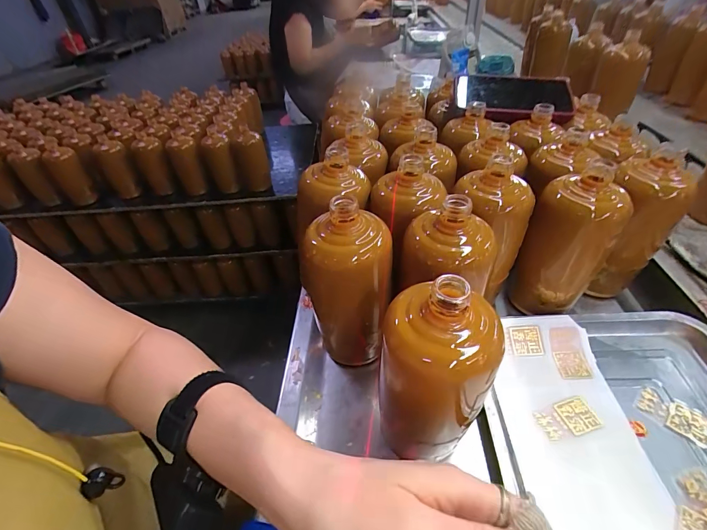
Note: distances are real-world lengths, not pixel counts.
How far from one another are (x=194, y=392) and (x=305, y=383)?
15.1cm

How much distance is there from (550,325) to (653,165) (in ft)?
0.685

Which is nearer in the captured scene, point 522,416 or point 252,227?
point 522,416

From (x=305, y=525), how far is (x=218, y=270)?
119.9 cm

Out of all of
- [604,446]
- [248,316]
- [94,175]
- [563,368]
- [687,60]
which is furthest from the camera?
[248,316]

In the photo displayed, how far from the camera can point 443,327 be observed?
22.6 centimetres

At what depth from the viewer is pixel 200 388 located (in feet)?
0.829

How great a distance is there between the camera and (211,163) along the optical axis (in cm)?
104.0

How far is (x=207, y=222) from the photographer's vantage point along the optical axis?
45.70 inches

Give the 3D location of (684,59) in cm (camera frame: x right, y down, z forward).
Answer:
(82.5, -51.3, 88.6)

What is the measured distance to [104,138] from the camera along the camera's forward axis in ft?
3.454

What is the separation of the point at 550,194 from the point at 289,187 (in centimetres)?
85.9

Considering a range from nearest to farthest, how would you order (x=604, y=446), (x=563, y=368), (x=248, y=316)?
1. (x=604, y=446)
2. (x=563, y=368)
3. (x=248, y=316)

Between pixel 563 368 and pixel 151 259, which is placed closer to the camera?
pixel 563 368

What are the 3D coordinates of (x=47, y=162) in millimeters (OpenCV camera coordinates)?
(-988, -329, 1145)

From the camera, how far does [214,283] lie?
1300mm

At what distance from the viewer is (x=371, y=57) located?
1.678m

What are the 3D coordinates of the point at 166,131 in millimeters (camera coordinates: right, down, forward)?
(-586, -418, 1113)

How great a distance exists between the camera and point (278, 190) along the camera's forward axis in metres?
1.129

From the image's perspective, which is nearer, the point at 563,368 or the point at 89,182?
the point at 563,368

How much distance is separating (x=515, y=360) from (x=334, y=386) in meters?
0.202

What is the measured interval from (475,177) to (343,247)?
186 mm

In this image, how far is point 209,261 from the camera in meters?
1.240
